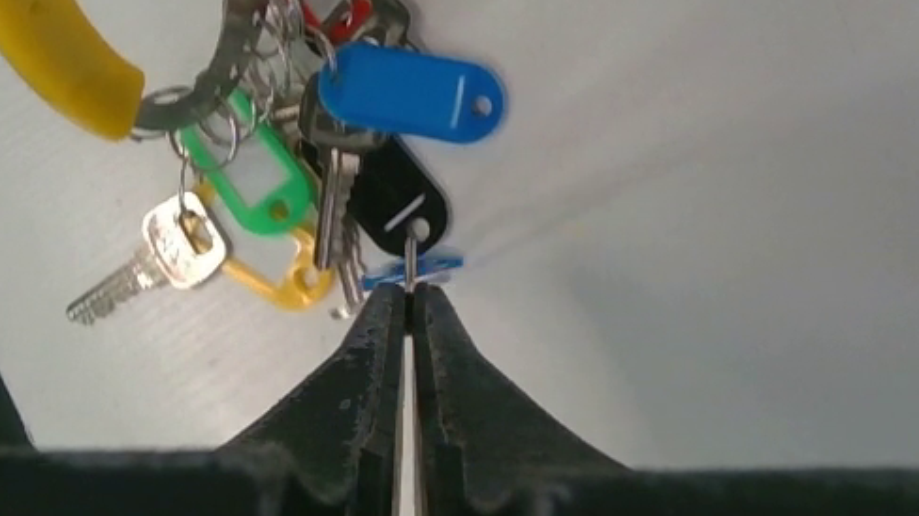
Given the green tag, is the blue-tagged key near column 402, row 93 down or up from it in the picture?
up

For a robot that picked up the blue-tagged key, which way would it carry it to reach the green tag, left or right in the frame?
left

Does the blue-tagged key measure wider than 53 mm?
no

